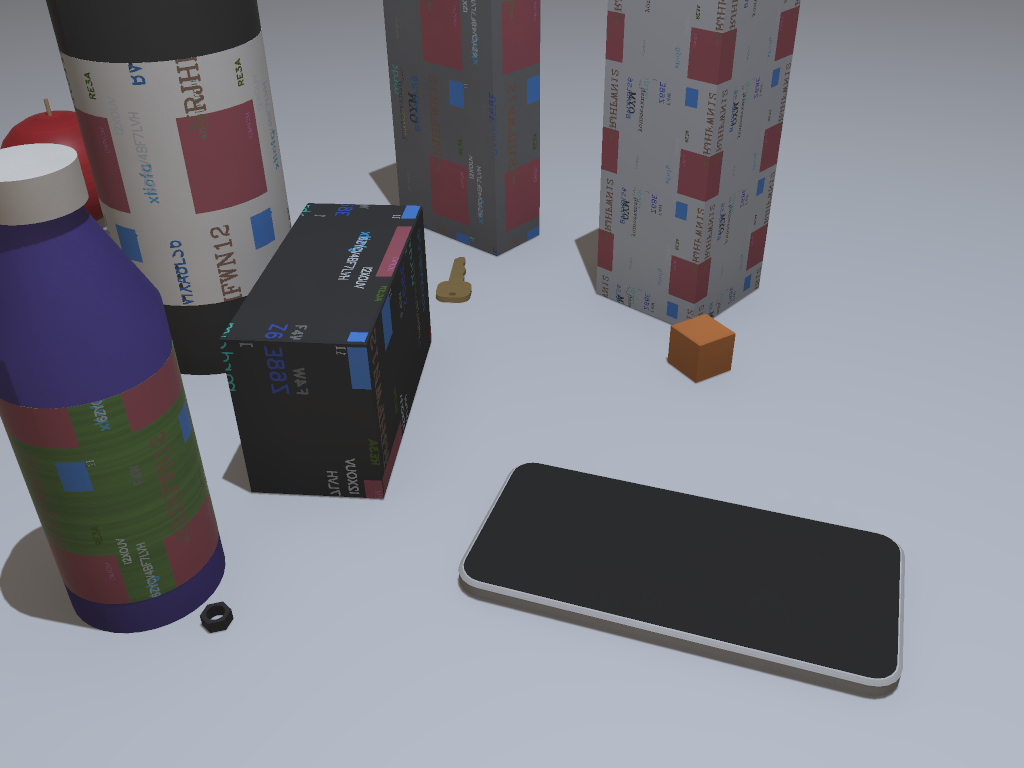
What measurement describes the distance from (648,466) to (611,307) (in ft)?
0.462

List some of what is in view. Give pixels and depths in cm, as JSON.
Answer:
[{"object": "bottle", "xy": [98, 406], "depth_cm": 29.8}, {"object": "phone", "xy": [696, 575], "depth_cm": 35.8}]

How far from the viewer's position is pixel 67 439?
301mm

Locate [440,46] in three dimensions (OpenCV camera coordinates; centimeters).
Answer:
(-4.0, -19.1, 55.0)

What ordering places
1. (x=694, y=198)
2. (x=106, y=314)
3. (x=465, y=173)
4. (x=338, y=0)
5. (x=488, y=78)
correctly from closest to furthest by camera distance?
(x=106, y=314), (x=694, y=198), (x=488, y=78), (x=465, y=173), (x=338, y=0)

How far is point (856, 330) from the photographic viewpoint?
0.517 metres

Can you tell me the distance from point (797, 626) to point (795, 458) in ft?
0.351

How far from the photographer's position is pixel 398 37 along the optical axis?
0.570 m

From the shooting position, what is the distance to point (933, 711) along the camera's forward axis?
318mm

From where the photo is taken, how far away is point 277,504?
1.335ft

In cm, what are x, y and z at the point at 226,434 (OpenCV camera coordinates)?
(-13.2, 2.3, 44.8)

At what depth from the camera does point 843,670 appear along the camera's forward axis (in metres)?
0.322

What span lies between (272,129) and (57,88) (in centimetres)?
54.6

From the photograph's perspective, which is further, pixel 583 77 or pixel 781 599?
pixel 583 77

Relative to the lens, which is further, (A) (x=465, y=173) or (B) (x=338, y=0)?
(B) (x=338, y=0)

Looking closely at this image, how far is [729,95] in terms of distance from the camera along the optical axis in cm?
45.5

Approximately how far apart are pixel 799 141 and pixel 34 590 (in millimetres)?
617

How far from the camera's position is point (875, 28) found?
1028 millimetres
